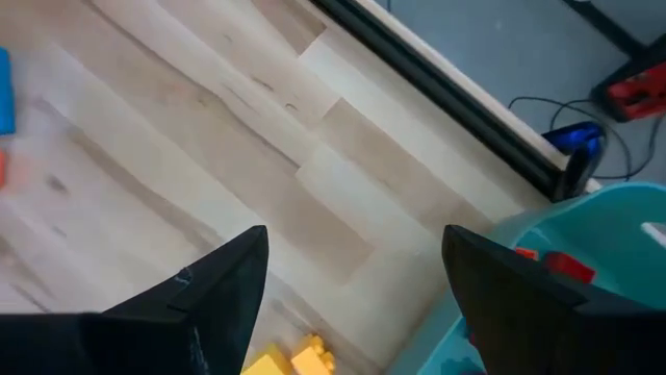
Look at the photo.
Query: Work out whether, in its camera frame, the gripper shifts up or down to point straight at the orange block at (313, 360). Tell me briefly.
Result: Down, in the image.
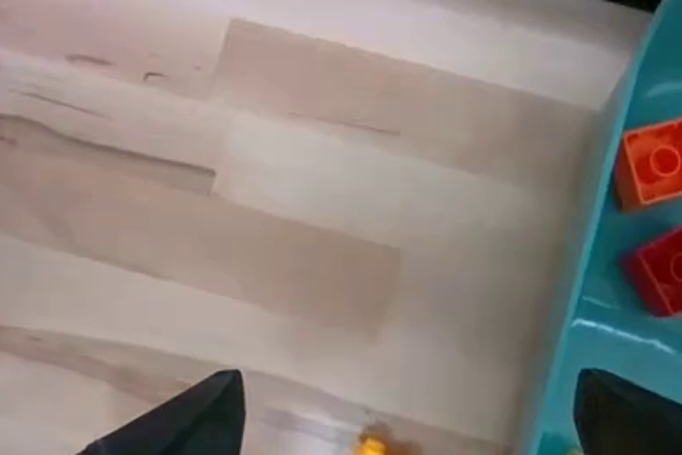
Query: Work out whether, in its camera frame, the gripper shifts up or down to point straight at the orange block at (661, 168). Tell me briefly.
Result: Up, in the image.
